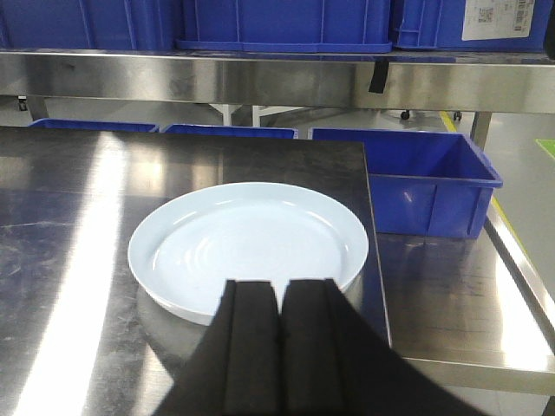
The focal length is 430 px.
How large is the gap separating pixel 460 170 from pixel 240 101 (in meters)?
0.65

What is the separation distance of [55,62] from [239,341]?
0.61m

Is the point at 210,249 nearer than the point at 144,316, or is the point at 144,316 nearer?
the point at 144,316

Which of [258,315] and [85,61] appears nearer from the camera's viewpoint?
[258,315]

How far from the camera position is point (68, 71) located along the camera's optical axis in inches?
22.80

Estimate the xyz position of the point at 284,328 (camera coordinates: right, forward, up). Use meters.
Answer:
(0.001, 0.093, -0.029)

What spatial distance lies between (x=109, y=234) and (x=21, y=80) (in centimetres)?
36.0

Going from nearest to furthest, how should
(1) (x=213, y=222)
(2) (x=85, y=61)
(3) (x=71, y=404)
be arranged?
(3) (x=71, y=404), (1) (x=213, y=222), (2) (x=85, y=61)

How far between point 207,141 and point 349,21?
12.23 inches

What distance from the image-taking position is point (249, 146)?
0.56 meters

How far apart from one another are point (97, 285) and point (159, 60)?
13.40 inches

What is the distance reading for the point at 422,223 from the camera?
3.069ft

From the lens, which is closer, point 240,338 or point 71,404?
point 240,338

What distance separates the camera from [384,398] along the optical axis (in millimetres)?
69

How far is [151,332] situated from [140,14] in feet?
1.62

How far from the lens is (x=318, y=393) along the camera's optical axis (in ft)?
0.24

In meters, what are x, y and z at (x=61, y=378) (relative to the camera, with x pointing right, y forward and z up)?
(-0.123, 0.243, -0.105)

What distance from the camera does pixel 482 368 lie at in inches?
29.74

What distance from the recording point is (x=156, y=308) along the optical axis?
29.1 centimetres

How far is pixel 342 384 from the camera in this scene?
0.07 metres

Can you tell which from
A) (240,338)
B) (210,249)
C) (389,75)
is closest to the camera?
(240,338)

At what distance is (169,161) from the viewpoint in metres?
0.52

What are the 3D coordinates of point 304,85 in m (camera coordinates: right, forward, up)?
(0.033, 0.546, 0.138)
